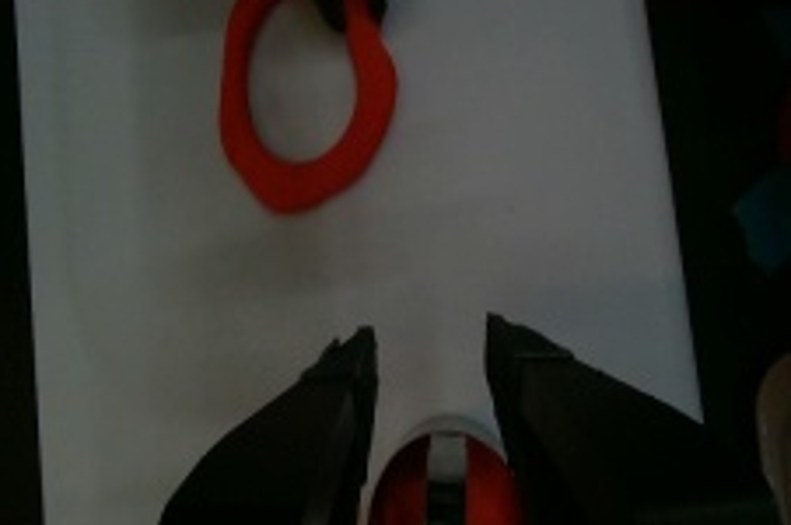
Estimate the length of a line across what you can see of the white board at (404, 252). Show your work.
True span ~ 24.7 cm
Edges: (34, 273), (674, 238)
Span in pixels = sqrt((674 - 34)**2 + (273 - 238)**2) = 641 px
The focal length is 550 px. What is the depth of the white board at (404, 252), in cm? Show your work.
Depth = focal length * true span / span in pixels = 550 * 24.7 / 641 = 21.2 cm
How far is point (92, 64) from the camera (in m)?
0.22
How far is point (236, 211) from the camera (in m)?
0.21
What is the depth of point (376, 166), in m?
0.20
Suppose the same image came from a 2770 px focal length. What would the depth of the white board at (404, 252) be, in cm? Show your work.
Depth = focal length * true span / span in pixels = 2770 * 24.7 / 641 = 106.7 cm
